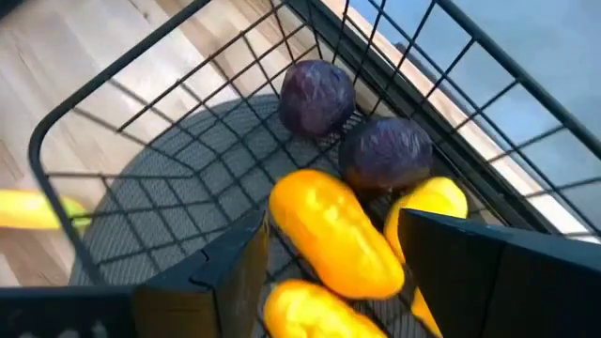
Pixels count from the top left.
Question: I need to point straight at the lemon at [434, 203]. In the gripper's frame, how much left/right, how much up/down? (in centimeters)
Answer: 7.7 to the right, then 4.0 down

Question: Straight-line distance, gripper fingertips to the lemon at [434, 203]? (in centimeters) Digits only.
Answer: 12.8

